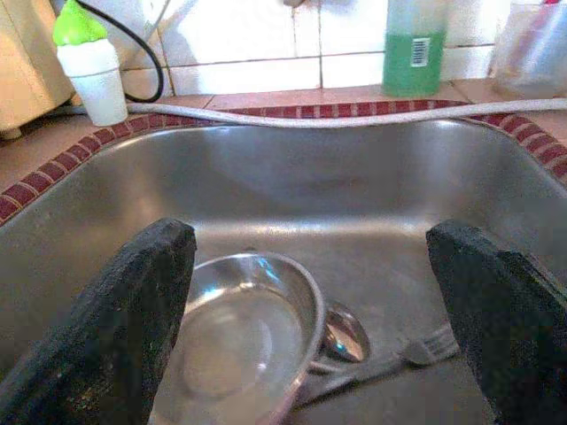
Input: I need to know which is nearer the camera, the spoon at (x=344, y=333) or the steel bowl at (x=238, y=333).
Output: steel bowl
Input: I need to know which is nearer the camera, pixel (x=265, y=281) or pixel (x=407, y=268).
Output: pixel (x=265, y=281)
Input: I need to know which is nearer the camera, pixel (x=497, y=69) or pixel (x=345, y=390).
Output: pixel (x=345, y=390)
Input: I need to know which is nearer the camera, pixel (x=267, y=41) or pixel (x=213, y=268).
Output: pixel (x=213, y=268)
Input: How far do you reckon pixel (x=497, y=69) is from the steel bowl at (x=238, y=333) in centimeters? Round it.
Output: 37
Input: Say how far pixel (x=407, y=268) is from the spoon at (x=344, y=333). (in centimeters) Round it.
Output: 11
